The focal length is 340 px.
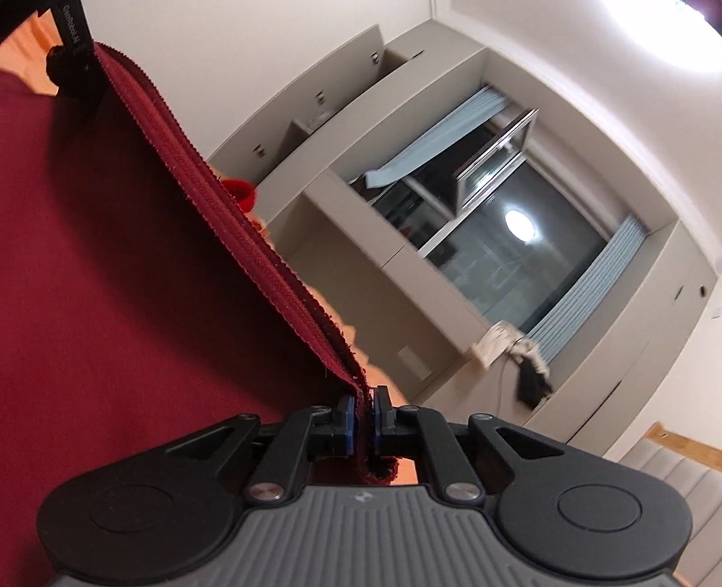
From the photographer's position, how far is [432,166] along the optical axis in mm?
2465

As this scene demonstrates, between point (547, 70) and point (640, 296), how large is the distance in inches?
68.26

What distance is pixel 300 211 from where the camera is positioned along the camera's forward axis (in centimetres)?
205.4

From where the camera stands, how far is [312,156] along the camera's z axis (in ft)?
6.30

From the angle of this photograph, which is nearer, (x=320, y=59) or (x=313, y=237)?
(x=320, y=59)

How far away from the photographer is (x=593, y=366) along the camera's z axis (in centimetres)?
155.7

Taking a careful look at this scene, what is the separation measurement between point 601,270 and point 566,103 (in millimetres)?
1253

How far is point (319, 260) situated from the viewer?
2.37m

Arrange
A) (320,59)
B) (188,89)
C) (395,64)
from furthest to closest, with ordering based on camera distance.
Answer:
(395,64)
(320,59)
(188,89)

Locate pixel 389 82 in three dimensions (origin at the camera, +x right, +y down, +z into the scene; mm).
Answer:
(149, -1608, 1900)

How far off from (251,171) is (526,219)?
7.254 ft

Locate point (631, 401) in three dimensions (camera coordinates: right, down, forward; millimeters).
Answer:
(1556, 504, 1479)

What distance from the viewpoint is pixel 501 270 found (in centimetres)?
252.4

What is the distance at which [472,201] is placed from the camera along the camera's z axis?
2.41 metres

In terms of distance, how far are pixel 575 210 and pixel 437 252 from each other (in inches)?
52.40

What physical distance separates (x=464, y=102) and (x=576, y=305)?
1.82m

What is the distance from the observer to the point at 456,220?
95.63 inches

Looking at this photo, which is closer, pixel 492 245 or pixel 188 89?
pixel 188 89

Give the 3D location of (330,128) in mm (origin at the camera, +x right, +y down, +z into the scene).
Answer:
(-244, -1221, 1922)

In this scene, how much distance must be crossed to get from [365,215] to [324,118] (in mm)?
957

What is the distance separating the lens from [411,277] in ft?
5.80

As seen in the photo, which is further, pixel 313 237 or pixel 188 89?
pixel 313 237

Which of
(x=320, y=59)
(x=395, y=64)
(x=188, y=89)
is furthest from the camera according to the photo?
(x=395, y=64)
